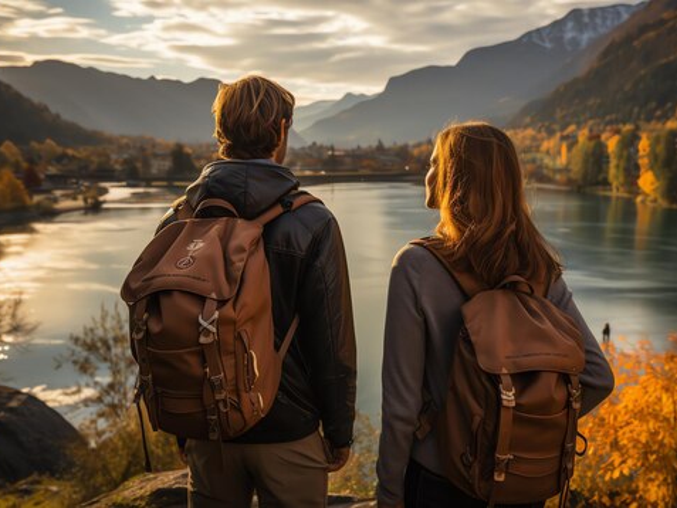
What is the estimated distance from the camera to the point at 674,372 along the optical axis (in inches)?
439

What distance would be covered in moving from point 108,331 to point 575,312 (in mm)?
19937

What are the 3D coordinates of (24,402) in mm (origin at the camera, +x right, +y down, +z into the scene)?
(-7820, 3701, 16023)

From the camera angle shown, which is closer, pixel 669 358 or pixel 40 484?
pixel 669 358

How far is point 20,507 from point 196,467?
37.6ft

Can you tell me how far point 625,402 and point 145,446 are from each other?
33.3 ft

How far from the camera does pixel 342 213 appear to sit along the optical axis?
47859 mm

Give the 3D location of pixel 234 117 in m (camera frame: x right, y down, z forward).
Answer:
(-0.25, -0.33, 1.54)

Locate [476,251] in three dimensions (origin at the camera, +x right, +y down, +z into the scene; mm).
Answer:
(299, -5, 1363)

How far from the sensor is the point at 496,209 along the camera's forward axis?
137 cm

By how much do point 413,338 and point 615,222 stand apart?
45304 millimetres

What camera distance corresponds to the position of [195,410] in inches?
55.9

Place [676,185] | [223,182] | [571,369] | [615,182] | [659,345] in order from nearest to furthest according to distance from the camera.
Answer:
[571,369], [223,182], [659,345], [676,185], [615,182]

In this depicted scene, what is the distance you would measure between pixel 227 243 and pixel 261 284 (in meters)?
0.12

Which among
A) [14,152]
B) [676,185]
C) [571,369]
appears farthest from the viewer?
[14,152]

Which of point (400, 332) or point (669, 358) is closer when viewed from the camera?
point (400, 332)

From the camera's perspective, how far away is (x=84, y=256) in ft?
118

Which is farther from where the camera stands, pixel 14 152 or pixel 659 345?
pixel 14 152

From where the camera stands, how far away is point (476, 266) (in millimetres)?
1366

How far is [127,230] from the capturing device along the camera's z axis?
142 feet

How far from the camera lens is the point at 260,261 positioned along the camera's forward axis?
1.44 meters

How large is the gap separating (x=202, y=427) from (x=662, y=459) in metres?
9.45

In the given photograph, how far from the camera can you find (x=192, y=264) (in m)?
1.38
